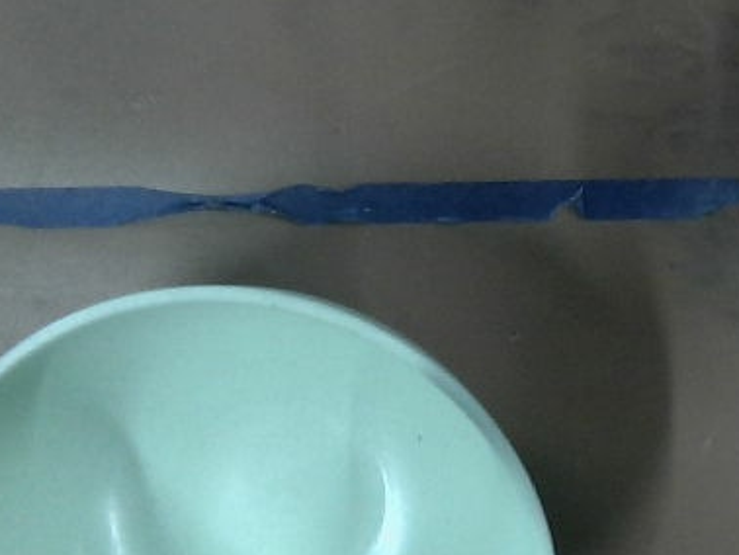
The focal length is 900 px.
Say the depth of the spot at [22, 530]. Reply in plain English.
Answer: Maybe 0.218 m.
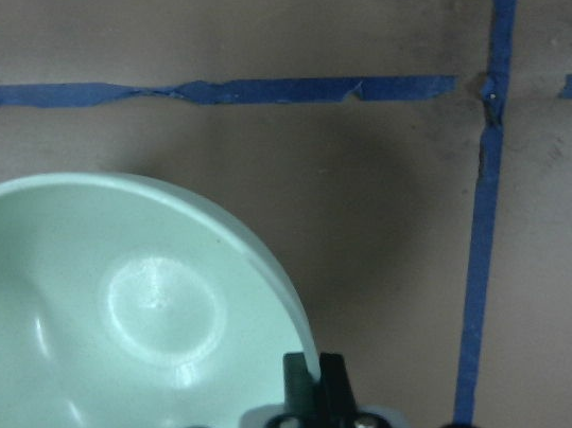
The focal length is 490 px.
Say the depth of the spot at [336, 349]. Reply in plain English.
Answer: Maybe 0.240 m.
